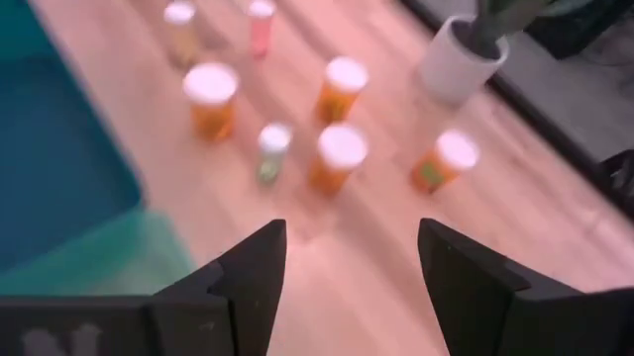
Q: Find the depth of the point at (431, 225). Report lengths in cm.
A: approximately 9.8 cm
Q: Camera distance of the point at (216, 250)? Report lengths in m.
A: approximately 0.281 m
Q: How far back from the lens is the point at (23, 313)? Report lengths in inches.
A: approximately 1.4 in
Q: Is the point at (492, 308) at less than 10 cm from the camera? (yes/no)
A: yes
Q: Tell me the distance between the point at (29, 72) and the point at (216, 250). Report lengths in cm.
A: approximately 26.5 cm
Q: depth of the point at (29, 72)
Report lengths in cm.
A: approximately 31.7 cm
